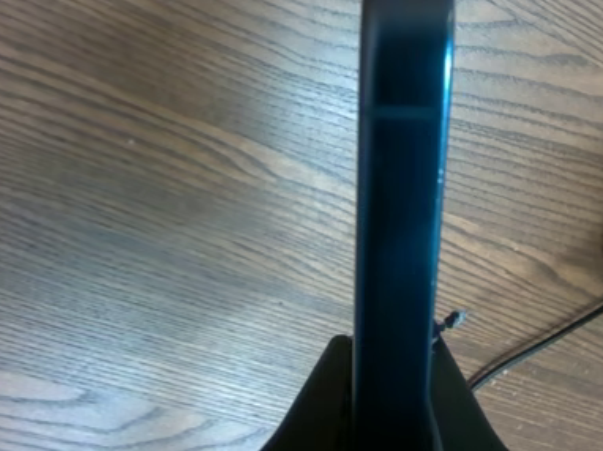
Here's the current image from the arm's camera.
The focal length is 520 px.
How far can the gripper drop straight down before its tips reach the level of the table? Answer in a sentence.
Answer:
To bring its tips level with the table, the hand must descend 19.3 centimeters.
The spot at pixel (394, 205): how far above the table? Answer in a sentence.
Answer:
Relative to the table, the height of the spot at pixel (394, 205) is 22.1 centimeters.
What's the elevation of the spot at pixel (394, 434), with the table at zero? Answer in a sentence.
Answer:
Measured up from the table, the spot at pixel (394, 434) is at 22.1 centimeters.
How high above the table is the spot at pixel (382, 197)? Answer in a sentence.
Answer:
The spot at pixel (382, 197) is 22.1 centimeters above the table.
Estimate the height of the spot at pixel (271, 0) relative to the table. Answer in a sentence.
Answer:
Relative to the table, the height of the spot at pixel (271, 0) is 0.0 centimeters.
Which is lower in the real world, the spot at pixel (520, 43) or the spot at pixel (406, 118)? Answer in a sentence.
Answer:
Of the spot at pixel (520, 43) and the spot at pixel (406, 118), the spot at pixel (520, 43) is lower.
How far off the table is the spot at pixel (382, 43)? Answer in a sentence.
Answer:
Relative to the table, the height of the spot at pixel (382, 43) is 22.0 centimeters.
